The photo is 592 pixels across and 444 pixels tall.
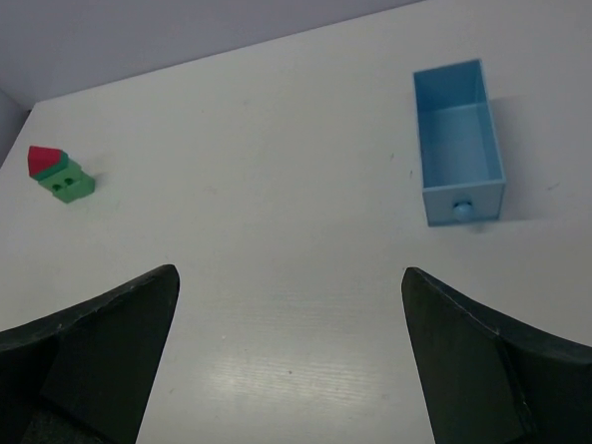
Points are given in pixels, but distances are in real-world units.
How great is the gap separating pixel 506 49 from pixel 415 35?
0.131 m

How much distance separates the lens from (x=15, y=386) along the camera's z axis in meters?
0.069

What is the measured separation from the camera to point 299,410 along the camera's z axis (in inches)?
15.22

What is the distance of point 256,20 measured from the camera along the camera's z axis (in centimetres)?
67.8

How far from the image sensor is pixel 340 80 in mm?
584

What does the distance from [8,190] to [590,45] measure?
0.981 metres

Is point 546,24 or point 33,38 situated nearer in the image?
point 546,24

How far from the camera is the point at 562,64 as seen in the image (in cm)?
46.0

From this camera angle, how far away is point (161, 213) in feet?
1.933

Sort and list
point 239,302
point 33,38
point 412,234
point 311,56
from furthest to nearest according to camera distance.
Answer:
point 33,38
point 311,56
point 239,302
point 412,234

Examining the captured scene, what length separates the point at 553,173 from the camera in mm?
403

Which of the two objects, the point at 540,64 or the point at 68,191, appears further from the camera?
the point at 68,191

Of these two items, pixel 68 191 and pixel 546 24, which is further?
pixel 68 191

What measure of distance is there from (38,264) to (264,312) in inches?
16.68

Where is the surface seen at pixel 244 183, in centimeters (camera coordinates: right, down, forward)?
(-7.3, -5.5, 55.6)

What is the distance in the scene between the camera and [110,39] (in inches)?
29.27

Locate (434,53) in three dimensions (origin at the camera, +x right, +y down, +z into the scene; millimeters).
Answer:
(194, -236, 543)

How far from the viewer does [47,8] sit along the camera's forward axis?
2.293 ft

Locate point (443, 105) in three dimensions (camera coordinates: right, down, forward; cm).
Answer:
(18.3, -14.5, 48.1)

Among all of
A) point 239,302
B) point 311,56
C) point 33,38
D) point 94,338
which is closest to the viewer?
point 94,338

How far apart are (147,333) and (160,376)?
0.384 m

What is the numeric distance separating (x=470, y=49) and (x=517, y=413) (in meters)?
0.564

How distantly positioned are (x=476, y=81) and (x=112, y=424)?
1.558 feet
